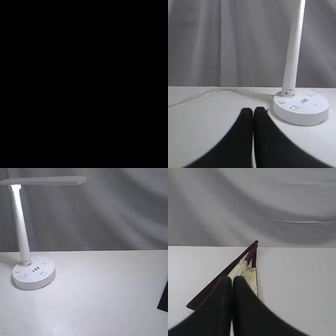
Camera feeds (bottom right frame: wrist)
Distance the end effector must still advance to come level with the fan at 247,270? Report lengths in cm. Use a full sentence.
The fan at 247,270 lies ahead of the gripper tips, along the gripper axis, by 39.4 cm.

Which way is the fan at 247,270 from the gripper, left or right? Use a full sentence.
The lateral correction needed for the fan at 247,270 is to the right.

